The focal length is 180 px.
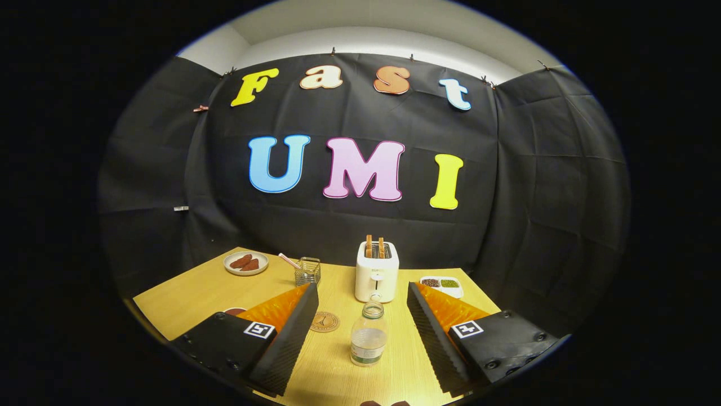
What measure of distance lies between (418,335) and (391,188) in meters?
0.66

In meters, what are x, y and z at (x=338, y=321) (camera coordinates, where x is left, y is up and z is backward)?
(0.071, -0.334, -0.401)

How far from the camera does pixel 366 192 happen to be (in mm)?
800

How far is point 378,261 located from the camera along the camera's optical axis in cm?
48.9

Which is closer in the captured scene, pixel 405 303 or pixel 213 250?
pixel 405 303

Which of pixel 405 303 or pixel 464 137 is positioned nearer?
pixel 405 303

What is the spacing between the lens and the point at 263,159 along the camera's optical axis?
2.508ft

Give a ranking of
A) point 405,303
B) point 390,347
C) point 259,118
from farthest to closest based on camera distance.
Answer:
point 259,118, point 405,303, point 390,347

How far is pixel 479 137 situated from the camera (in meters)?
0.81

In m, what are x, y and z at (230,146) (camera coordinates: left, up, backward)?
(0.730, 0.399, -0.748)

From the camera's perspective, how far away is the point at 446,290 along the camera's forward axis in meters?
0.54

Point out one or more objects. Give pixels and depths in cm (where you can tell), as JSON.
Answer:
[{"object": "clear glass cup", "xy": [307, 271]}, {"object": "round brown coaster", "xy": [324, 321], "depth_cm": 38.8}, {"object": "plate", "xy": [245, 262], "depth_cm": 61.8}, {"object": "wooden table", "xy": [191, 299]}, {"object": "white toaster", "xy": [376, 272], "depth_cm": 47.3}, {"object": "white divided dish", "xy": [442, 285], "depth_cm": 58.5}]

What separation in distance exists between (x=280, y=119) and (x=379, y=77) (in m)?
0.59

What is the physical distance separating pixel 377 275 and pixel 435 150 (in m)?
0.70

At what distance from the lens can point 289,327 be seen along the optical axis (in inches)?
2.95

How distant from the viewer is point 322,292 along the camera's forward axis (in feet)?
1.79

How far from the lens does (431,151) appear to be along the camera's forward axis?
31.71 inches

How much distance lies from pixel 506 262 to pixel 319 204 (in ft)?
3.28
